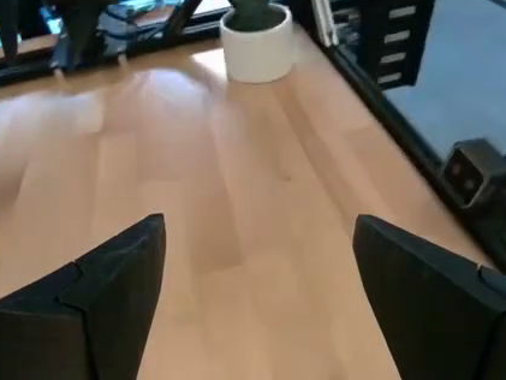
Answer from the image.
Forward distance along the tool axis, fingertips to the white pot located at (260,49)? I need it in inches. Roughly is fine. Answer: 17 inches or so.
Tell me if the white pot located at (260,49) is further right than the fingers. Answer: yes
